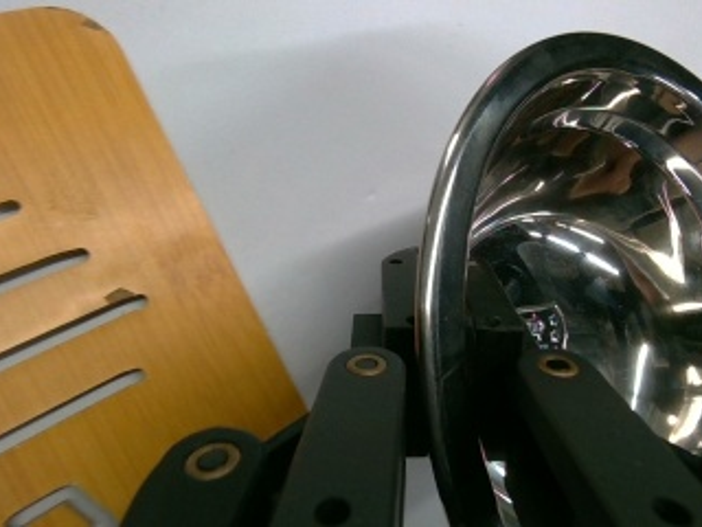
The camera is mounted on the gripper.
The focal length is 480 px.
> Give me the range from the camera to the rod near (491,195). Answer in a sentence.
I'd need a view that shows the rod, and this one doesn't.
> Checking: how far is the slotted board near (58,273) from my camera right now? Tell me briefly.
About 110 millimeters.
